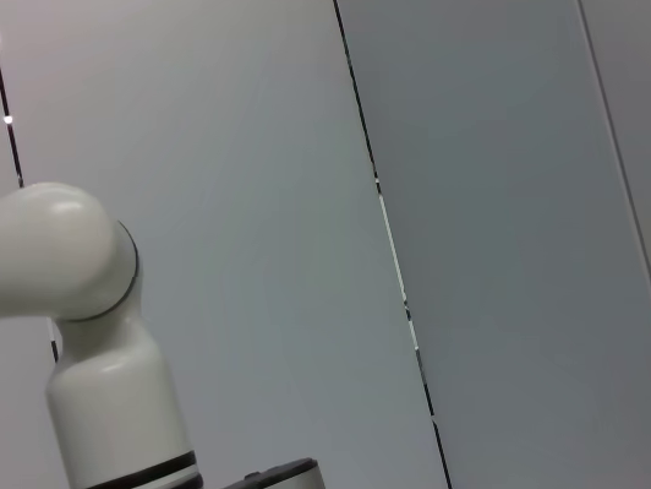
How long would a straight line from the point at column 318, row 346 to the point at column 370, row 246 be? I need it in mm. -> Roughly 140 mm.
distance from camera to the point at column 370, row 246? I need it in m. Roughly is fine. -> I'd estimate 0.91 m.
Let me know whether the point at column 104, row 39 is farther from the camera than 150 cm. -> No.
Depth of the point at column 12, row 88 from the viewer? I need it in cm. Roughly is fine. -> That's 81 cm.
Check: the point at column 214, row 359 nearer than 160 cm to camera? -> Yes.
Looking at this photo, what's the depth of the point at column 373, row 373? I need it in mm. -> The point at column 373, row 373 sits about 888 mm away.
